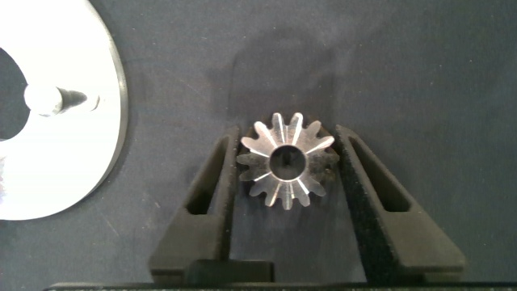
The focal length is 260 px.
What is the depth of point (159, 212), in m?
0.144
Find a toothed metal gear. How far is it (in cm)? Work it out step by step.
Location: (287, 160)
Edge pixels: (268, 206), (302, 116)
Size in pixels = √((302 - 268)² + (206 - 116)²) = 96 px
Actual size ≈ 4.2 cm
Depth = focal length × actual size / size in pixels = 260 × 4.2 / 96 = 11.4 cm
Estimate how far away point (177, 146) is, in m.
0.134
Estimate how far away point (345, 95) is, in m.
0.123
